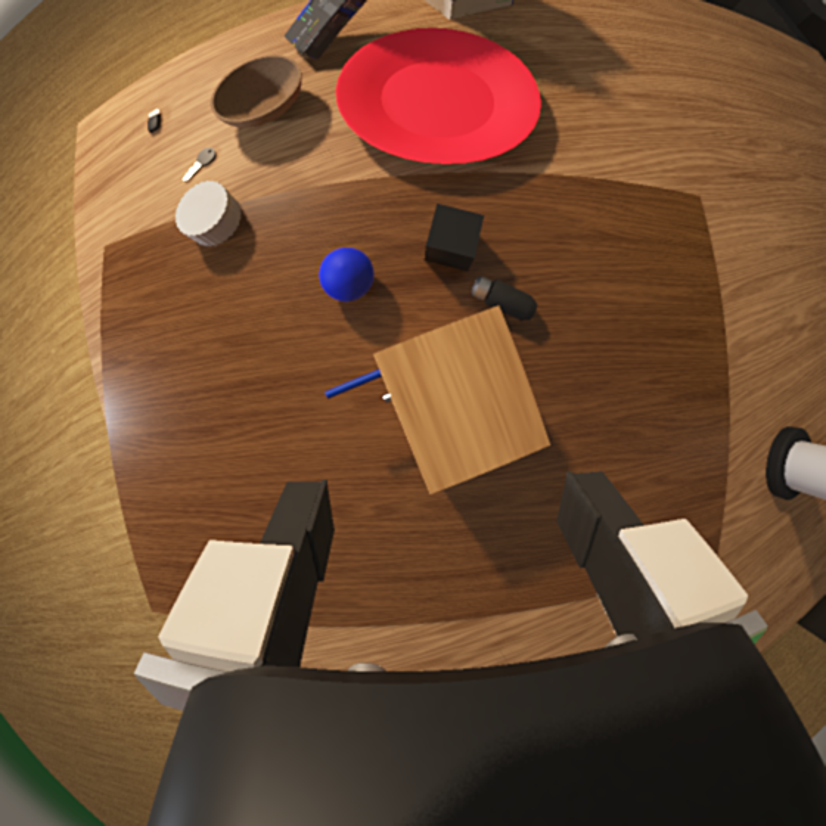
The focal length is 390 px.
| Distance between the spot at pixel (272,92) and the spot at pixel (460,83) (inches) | 7.6 inches |
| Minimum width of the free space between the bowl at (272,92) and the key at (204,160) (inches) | 1.3 inches |
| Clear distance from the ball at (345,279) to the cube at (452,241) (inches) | 1.6 inches |
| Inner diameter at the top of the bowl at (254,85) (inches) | 3.4 inches |
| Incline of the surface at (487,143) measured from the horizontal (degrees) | 27 deg |
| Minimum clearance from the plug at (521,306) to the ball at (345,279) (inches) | 3.1 inches |
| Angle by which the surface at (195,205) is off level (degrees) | 0 deg |
